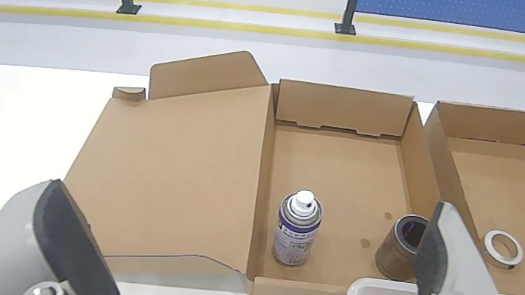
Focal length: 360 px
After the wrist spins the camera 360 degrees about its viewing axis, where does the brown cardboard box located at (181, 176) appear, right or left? left
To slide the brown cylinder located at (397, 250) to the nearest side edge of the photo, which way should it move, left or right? right
